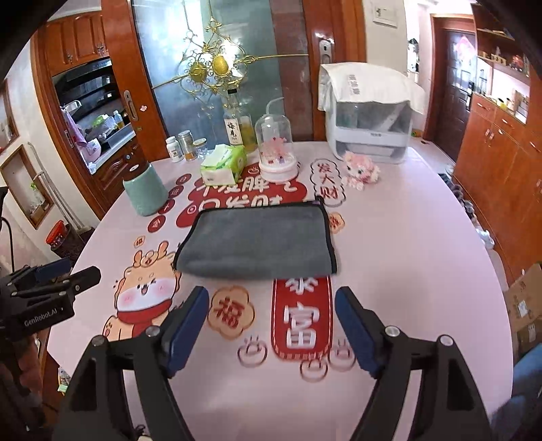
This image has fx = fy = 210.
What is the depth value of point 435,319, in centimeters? 24.7 cm
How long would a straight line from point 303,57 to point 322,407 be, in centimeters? 86.5 cm
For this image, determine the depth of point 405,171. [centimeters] 52.0 cm
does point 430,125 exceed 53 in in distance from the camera Yes
